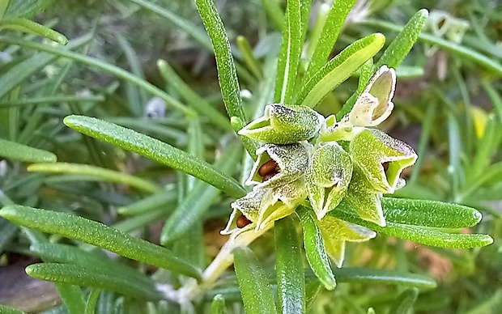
The estimated distance from the green leaf at (344, 277) to the seed pod at (284, 125) is 0.02 m.
In this image, the depth of the papery petal at (375, 99) is roughly 0.07 m.
The camera sees the seed pod at (284, 125) at a depth of 0.07 m.
